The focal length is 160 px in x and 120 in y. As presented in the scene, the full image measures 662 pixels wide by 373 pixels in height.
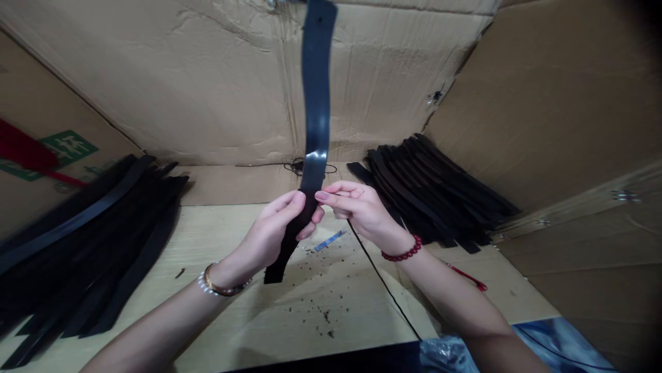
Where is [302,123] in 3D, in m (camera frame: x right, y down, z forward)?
(-0.079, -0.249, 0.473)

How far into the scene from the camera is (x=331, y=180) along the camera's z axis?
541mm

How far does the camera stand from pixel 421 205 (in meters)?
0.371

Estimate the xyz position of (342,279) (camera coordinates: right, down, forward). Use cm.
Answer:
(2.4, 22.8, 30.4)

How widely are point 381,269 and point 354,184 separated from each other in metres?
0.253

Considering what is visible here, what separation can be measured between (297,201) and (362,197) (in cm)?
8.4

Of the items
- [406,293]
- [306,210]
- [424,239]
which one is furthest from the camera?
[424,239]

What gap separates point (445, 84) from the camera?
42.0 centimetres

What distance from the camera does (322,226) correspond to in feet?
1.344

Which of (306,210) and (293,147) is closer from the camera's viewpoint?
(306,210)

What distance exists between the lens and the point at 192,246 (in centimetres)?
33.8

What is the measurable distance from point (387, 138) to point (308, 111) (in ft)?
1.587

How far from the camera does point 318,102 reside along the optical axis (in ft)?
0.513

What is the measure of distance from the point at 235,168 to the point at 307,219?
48.1 centimetres

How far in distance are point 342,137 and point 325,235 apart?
15.59 inches

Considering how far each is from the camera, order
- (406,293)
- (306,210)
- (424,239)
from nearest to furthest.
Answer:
(306,210)
(406,293)
(424,239)

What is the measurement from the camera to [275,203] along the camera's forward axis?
194 millimetres

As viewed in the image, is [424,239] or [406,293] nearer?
[406,293]

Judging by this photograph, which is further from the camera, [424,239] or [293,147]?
[293,147]

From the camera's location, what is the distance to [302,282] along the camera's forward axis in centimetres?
29.8

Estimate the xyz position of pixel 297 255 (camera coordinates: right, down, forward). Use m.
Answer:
(-0.065, 0.187, 0.335)

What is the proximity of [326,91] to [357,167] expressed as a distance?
0.449m

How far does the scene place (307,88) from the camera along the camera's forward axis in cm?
15.0
